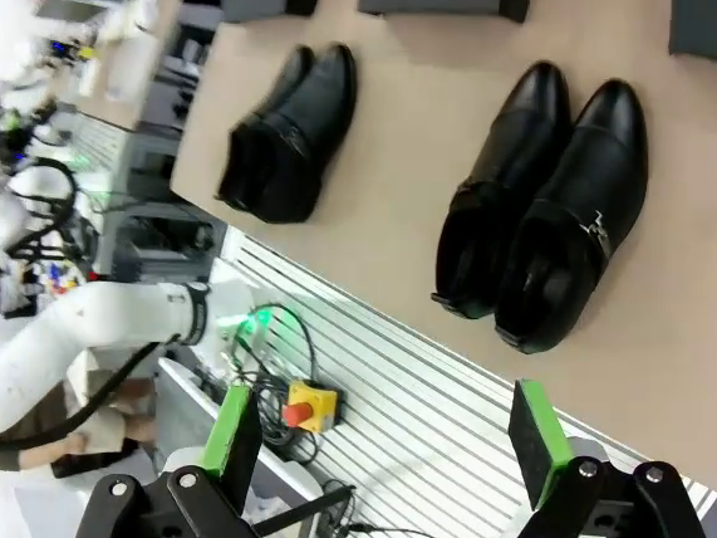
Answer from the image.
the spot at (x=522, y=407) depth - 13 centimeters.
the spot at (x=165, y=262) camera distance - 209 centimeters.
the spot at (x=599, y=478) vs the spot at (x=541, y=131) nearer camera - The spot at (x=599, y=478).
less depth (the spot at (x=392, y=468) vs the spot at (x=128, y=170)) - The spot at (x=392, y=468).
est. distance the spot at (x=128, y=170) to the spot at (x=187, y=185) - 94 centimeters.
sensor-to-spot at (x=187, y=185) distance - 89 centimeters.
